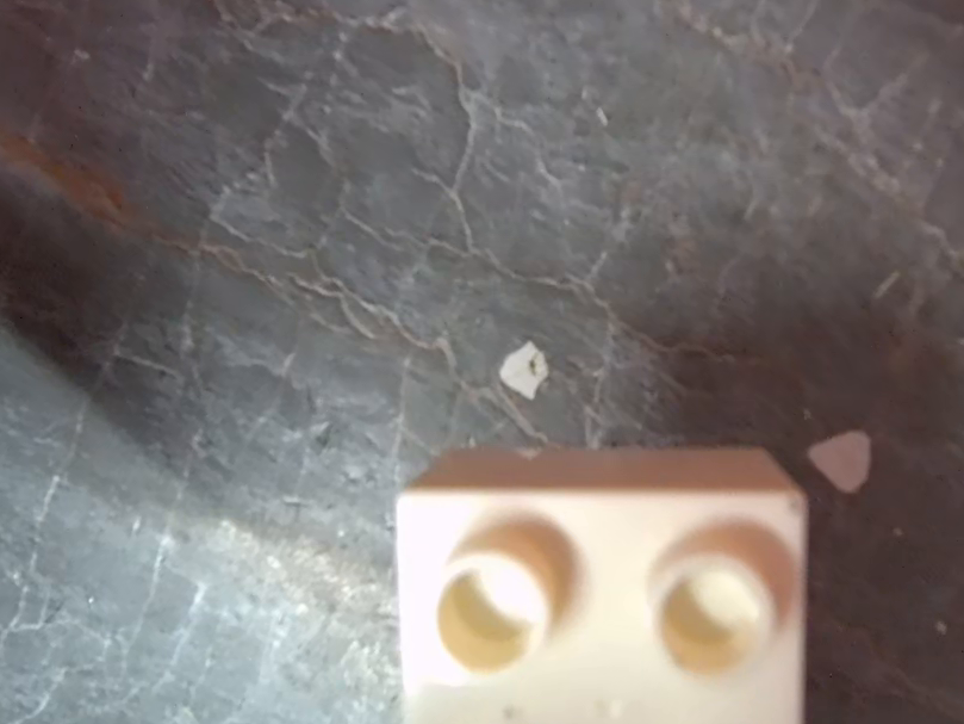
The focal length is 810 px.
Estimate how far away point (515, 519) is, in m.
0.063
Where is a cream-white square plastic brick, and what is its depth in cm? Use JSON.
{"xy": [598, 580], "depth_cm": 6.2}
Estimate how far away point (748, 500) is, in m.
0.062
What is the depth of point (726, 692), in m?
0.062
